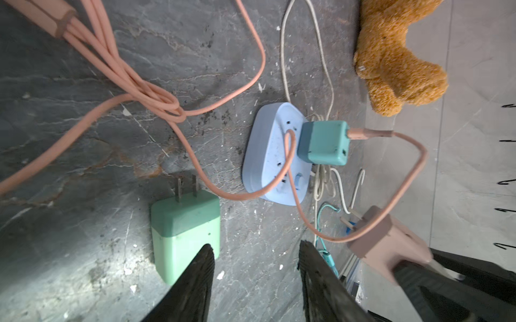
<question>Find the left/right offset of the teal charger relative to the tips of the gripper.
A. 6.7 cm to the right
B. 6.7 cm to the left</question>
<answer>A. 6.7 cm to the right</answer>
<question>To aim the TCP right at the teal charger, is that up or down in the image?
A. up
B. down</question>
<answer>A. up</answer>
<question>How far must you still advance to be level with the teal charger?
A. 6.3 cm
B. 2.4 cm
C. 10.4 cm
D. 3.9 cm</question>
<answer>C. 10.4 cm</answer>
